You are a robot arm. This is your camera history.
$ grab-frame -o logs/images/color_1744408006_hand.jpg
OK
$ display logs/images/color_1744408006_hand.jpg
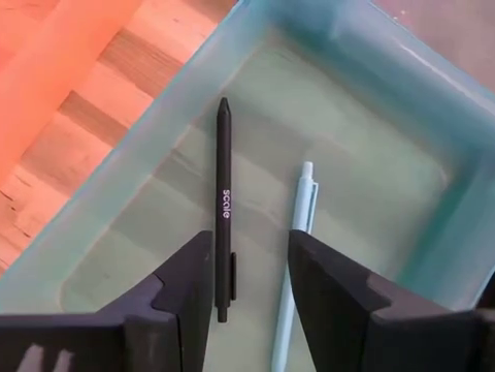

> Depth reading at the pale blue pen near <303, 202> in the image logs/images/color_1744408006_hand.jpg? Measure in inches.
8.9 inches
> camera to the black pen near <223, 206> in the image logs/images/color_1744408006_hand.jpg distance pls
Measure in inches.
8.6 inches
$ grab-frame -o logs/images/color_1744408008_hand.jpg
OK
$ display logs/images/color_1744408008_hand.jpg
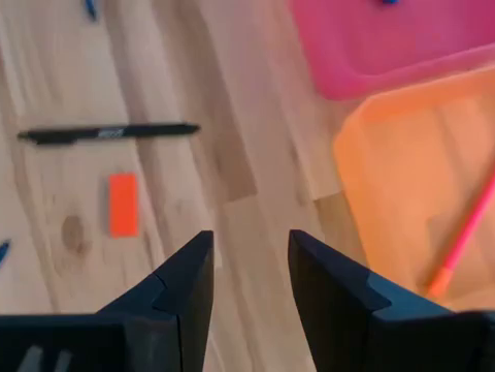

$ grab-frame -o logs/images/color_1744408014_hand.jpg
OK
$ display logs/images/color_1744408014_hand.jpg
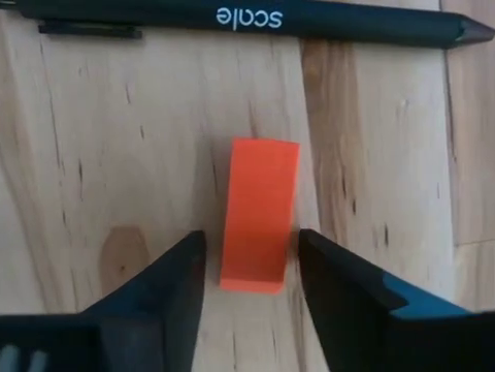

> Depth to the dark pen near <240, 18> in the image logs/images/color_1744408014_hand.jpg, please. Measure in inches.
3.5 inches
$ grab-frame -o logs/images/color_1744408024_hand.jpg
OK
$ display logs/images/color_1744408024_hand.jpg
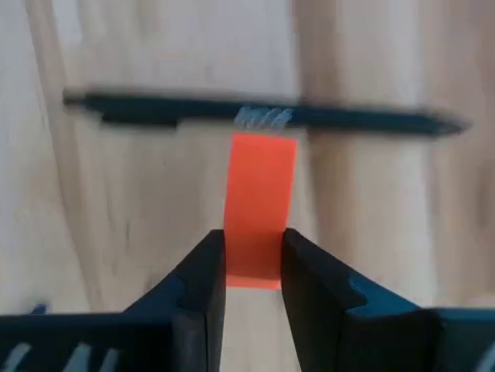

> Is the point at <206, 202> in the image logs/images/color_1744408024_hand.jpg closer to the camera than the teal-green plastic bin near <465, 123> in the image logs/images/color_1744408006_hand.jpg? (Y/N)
Y
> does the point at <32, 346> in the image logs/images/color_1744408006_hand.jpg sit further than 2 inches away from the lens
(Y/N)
N
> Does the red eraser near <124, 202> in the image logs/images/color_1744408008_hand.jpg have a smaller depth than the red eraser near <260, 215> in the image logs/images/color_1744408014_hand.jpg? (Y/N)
N
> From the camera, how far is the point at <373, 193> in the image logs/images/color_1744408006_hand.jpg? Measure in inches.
9.5 inches
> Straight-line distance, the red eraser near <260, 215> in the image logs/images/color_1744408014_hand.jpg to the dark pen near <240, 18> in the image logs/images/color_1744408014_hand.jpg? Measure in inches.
2.1 inches
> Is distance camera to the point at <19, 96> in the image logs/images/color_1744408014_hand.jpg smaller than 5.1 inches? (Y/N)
Y
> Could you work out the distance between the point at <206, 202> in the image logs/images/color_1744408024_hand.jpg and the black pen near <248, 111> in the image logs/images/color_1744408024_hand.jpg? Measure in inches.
1.5 inches
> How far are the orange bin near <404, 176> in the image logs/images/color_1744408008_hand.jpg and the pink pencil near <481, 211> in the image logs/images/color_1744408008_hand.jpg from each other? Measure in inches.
2.9 inches
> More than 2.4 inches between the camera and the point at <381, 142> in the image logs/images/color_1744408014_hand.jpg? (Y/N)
Y
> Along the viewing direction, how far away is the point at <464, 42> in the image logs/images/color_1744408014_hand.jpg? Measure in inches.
3.8 inches
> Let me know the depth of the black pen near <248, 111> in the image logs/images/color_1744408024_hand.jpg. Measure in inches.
4.9 inches
